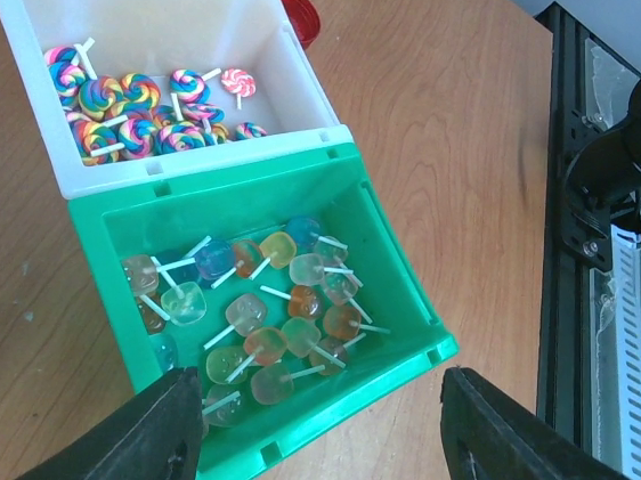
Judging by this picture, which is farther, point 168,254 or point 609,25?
point 609,25

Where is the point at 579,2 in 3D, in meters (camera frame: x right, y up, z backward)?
(0.364, 0.333, -0.616)

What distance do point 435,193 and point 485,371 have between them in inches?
5.66

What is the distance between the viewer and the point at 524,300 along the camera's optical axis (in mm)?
368

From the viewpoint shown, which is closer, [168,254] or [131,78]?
[168,254]

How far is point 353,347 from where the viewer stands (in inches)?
10.81

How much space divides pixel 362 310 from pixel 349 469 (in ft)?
0.299

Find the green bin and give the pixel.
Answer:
[399,250]

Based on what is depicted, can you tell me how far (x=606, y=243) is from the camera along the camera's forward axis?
0.438 m

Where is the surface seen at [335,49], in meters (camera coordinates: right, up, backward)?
(0.013, 0.165, -0.384)

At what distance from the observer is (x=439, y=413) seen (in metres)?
0.292

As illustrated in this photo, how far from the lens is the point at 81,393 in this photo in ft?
0.688

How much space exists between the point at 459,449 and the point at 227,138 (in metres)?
0.252

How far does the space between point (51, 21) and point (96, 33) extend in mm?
23

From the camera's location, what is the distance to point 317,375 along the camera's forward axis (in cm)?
25.6

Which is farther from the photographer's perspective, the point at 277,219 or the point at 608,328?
the point at 608,328

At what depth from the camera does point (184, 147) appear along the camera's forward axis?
0.835ft

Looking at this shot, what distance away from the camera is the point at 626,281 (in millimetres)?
440
